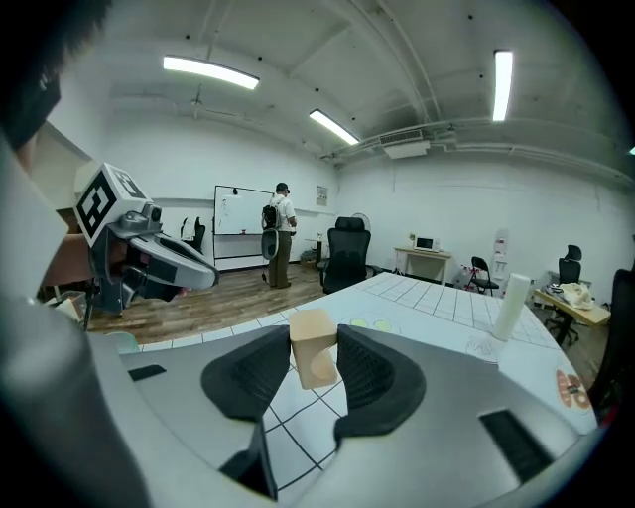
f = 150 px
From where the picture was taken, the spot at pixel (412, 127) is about 2.02 metres away.
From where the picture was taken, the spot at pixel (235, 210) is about 2.66 metres away.
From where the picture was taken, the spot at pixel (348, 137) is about 2.50 metres away.
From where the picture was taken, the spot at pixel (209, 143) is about 2.18 metres away.
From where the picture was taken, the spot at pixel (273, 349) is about 0.08 metres away.
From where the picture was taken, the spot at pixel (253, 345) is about 0.07 metres away.
